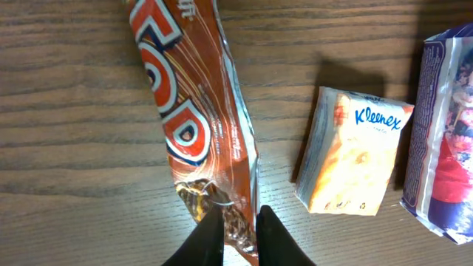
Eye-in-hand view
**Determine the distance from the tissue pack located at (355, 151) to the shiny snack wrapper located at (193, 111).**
8.7 centimeters

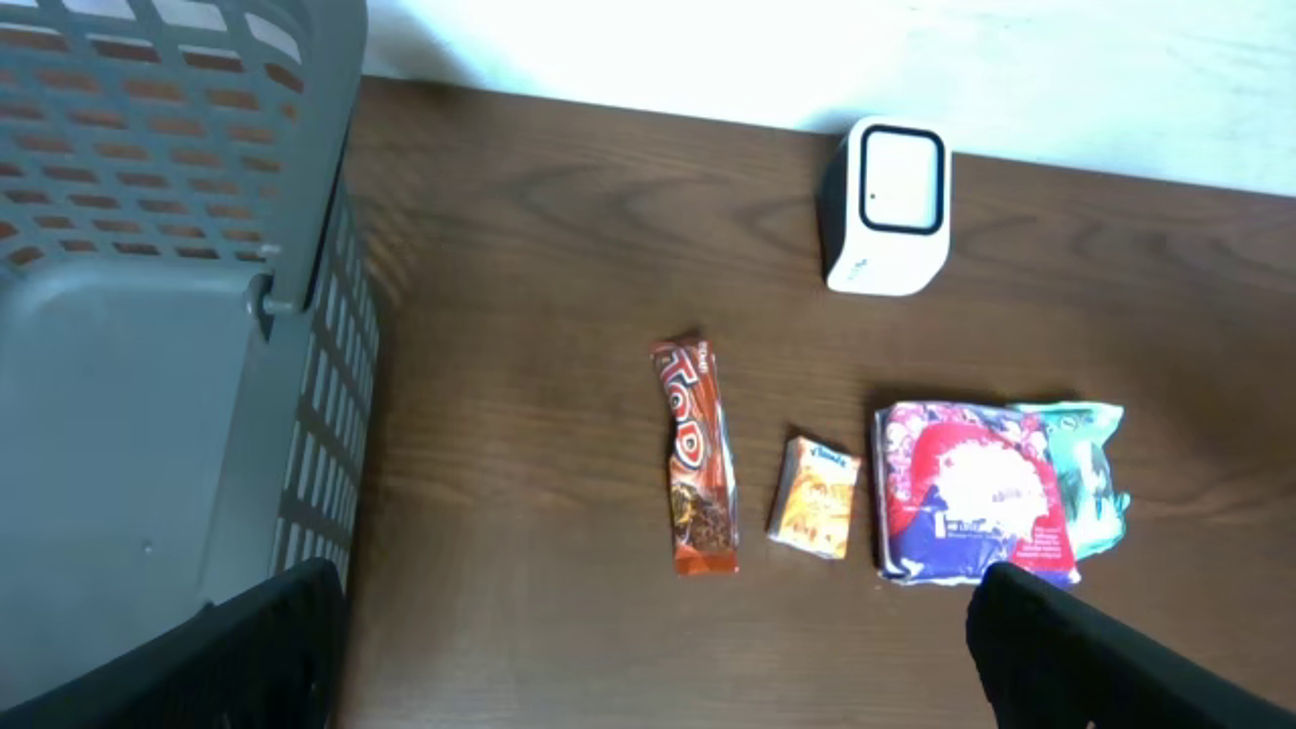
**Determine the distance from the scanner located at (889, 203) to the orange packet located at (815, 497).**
23.5 centimeters

